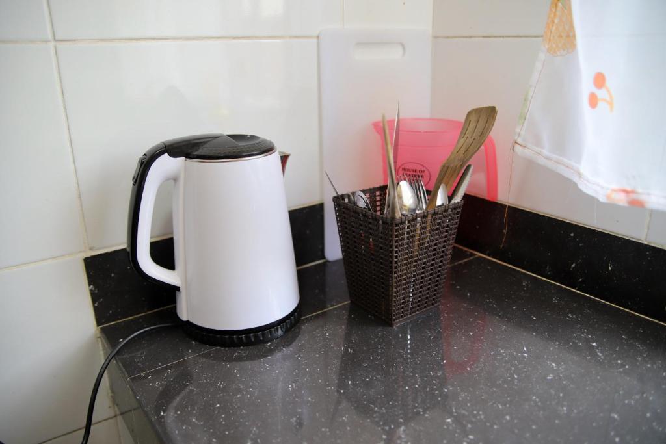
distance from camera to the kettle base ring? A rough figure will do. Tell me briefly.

Estimated at 0.80 m.

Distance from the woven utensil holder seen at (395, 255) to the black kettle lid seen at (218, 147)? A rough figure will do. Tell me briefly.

Looks like 0.23 m.

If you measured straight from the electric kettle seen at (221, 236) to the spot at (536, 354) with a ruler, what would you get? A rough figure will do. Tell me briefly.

It comes to 0.38 m.

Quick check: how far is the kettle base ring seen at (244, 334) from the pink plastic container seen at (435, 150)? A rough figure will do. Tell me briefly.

It's about 0.35 m.

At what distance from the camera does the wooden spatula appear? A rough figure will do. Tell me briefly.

0.83 m or so.

